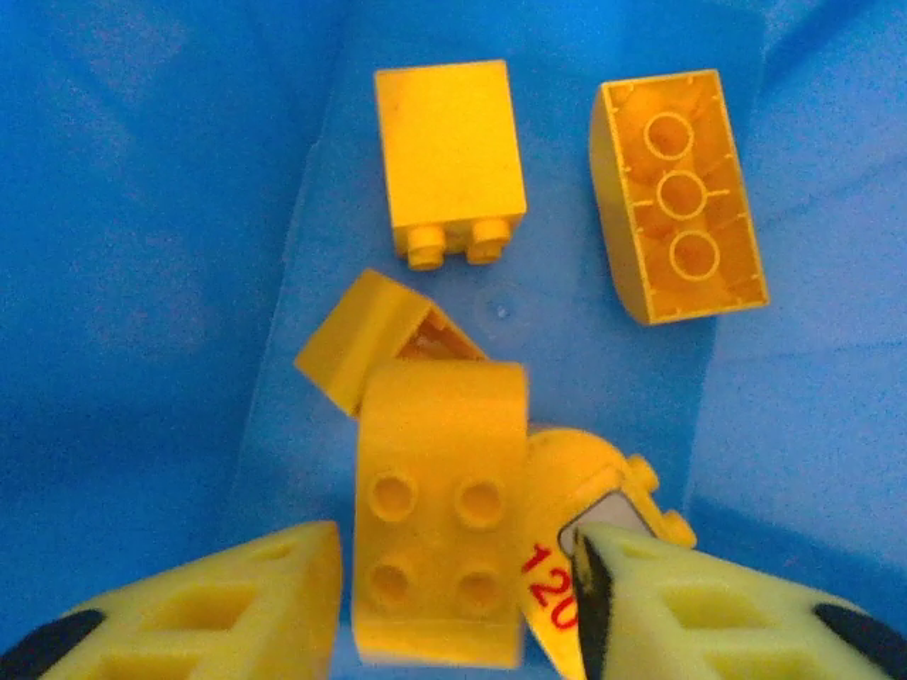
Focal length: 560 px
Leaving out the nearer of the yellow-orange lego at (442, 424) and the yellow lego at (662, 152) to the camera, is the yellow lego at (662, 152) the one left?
yes
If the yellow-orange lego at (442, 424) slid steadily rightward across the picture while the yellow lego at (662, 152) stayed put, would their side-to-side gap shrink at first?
yes
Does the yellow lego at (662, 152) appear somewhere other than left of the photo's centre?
yes
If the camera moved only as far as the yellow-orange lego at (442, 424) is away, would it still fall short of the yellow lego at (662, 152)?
yes
